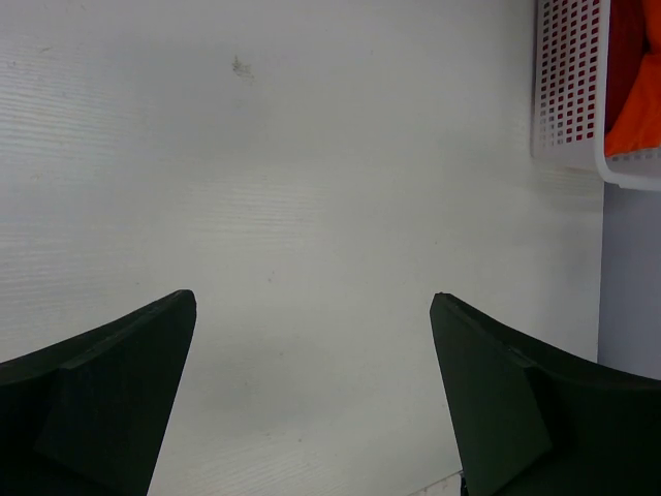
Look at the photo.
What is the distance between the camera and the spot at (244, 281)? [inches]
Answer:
13.4 inches
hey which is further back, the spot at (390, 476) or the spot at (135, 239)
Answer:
The spot at (390, 476)
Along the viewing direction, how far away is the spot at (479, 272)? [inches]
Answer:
19.6 inches
